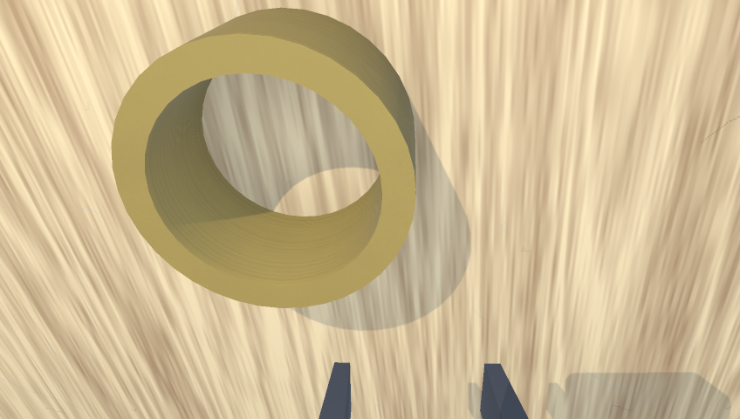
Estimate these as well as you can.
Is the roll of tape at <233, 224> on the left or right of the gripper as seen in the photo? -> Left!
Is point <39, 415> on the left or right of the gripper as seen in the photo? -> Left!
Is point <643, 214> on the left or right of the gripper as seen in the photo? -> Right!
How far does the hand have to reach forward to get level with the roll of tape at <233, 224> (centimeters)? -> 7.6 cm ahead.
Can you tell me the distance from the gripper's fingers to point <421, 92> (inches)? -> Estimated at 4.2 in.
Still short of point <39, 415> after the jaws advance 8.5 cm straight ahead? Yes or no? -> Yes.
